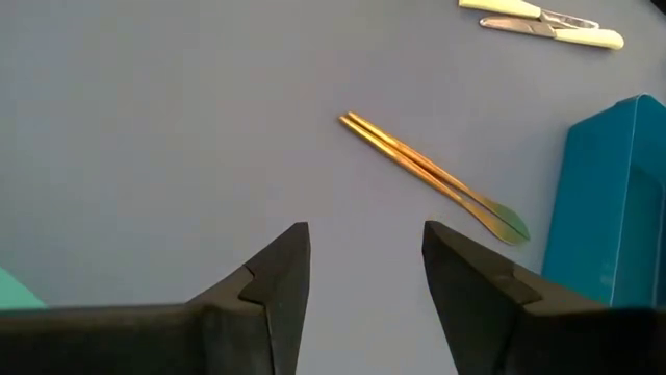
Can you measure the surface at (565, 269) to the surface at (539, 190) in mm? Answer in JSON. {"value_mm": 80}
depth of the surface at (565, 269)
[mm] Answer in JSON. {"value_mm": 310}
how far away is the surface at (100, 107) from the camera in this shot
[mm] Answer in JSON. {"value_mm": 218}
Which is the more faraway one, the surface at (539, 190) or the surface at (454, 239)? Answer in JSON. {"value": "surface at (539, 190)"}
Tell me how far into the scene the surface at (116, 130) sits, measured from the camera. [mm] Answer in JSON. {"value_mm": 219}
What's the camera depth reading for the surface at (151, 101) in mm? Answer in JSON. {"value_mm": 229}
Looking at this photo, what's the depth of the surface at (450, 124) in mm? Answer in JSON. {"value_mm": 314}
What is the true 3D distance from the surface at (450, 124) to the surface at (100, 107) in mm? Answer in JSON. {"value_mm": 281}
